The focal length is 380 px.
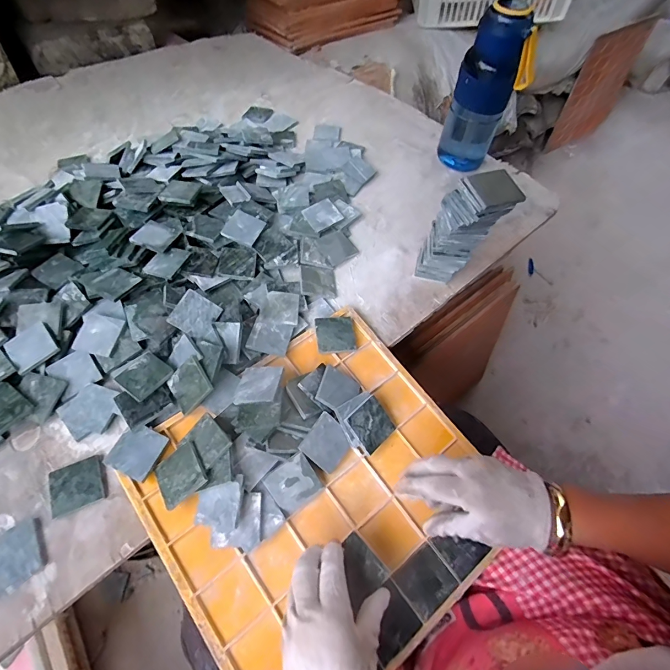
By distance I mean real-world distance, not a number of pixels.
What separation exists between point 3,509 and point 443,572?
451mm

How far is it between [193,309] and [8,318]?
22.6 cm

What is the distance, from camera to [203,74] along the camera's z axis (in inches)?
32.58

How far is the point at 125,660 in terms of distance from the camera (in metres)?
0.716

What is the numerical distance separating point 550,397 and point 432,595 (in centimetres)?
76.6

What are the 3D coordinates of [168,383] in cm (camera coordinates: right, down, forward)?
(-19.2, 5.6, 44.1)

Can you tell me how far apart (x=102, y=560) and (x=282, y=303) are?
33.1 centimetres

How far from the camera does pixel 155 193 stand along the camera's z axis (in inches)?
21.77

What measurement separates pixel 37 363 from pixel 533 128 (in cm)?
166.2

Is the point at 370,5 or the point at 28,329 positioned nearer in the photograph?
the point at 28,329

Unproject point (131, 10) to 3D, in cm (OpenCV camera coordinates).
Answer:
(-44.3, -70.6, 83.4)

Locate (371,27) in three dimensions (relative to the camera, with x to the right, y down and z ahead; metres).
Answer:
(0.092, -0.786, 0.980)

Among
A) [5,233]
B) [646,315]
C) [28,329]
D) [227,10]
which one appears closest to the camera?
[28,329]

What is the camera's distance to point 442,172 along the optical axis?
0.673 metres

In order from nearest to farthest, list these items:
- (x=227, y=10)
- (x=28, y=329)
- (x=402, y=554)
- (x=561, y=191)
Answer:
1. (x=402, y=554)
2. (x=28, y=329)
3. (x=227, y=10)
4. (x=561, y=191)

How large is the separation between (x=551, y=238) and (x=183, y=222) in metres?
1.355

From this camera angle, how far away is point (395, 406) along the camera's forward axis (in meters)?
0.460

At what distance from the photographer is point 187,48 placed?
874 mm

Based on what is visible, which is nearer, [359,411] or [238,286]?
[359,411]

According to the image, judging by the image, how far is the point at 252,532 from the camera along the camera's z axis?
0.379 meters

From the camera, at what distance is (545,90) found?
1.343 metres

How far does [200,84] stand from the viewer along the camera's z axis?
80.9 cm

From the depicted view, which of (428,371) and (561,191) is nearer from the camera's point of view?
(428,371)
